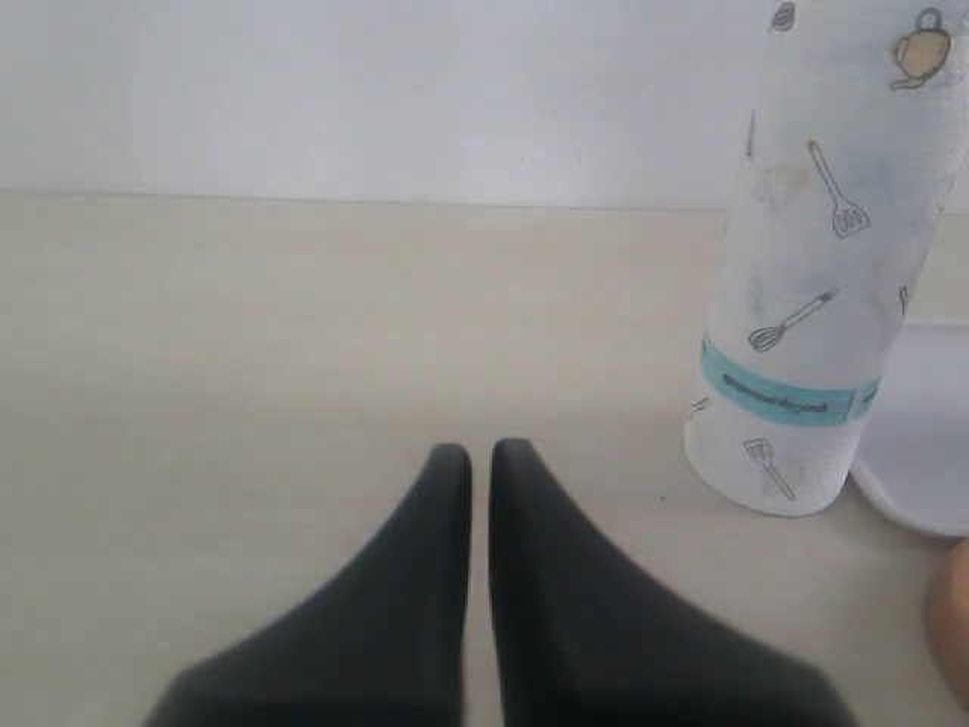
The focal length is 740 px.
[INFO] gripper lateral delta to the roll at pixel (803, 303) (centimetres; use signs: + is right): +13
[INFO] the roll at pixel (803, 303) distance from lens (centimetres): 31
